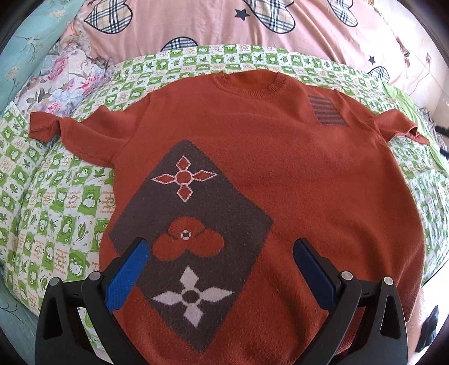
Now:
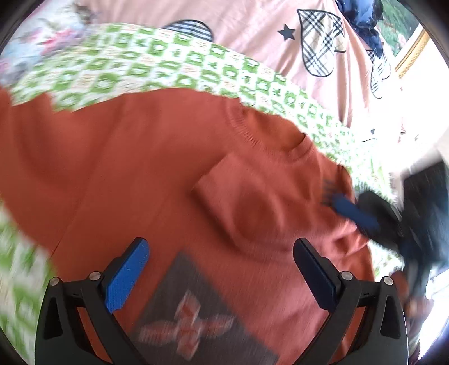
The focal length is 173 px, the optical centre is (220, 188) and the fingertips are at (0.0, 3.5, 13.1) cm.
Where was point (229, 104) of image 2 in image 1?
[216, 76]
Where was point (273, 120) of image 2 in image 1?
[250, 73]
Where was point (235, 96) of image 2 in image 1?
[220, 71]
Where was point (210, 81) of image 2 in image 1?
[203, 69]
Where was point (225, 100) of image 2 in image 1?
[212, 75]
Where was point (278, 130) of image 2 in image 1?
[256, 77]
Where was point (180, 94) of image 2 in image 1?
[181, 82]
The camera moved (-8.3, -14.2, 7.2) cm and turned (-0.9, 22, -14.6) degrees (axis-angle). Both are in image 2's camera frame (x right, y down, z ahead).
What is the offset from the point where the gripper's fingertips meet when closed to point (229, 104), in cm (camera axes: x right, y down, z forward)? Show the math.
Same point in image 1: (216, 76)
Lens distortion: too large to triangulate
Depth by eye ~ 24.1 cm
Right of the camera ~ 1.4 cm
Down from the camera ~ -12.8 cm
Offset = (right, down, depth) - fingertips = (1.4, -12.8, 24.1) - (0.0, 3.5, 13.1) = (1.4, -16.3, 11.0) cm
Between the fingers? no
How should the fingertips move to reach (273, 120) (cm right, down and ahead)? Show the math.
Same point in image 1: (250, 73)
Lens distortion: too large to triangulate
Depth by eye ~ 26.1 cm
Right of the camera ~ 8.7 cm
Down from the camera ~ -11.2 cm
Offset = (right, down, depth) - fingertips = (8.7, -11.2, 26.1) - (0.0, 3.5, 13.1) = (8.7, -14.7, 13.0) cm
Between the fingers? no
